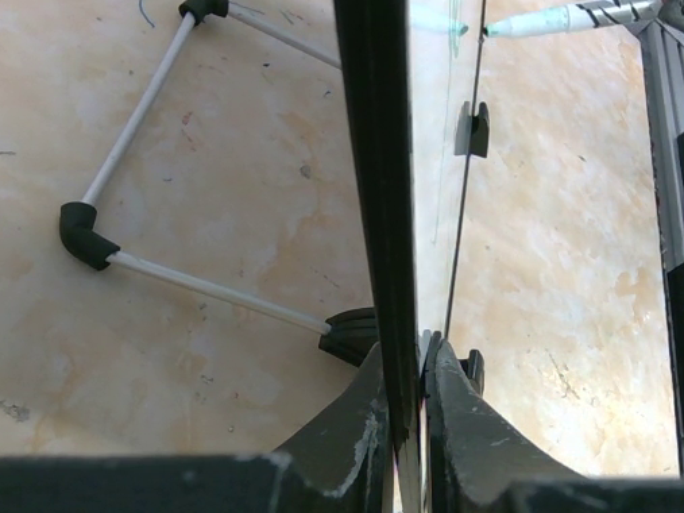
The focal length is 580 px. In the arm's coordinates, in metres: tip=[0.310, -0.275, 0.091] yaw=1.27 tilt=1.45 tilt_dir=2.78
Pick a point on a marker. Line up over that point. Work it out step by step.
Marker: pixel (623, 10)
Where the gripper would land: (297, 441)
Offset right in the image ≈ 0.060 m
Offset up in the image ≈ 0.127 m
Image right, in the arm's axes = (cos(yaw), sin(yaw)) = (cos(1.27), sin(1.27)) = (0.296, 0.955)
Image up, in the arm's axes = (-sin(yaw), cos(yaw)) = (-0.955, 0.296)
Move = offset right × image right + offset up × image up = 0.060 × (0.296, 0.955) + 0.127 × (-0.955, 0.296) = (-0.104, 0.095) m
Goal = tip + move = (0.310, -0.275) + (-0.104, 0.095) = (0.206, -0.180) m
Length of the move = √((-0.104)² + 0.095²) = 0.141 m
Lined up before the move (within 0.02 m)? 0.141 ≥ 0.02, so no
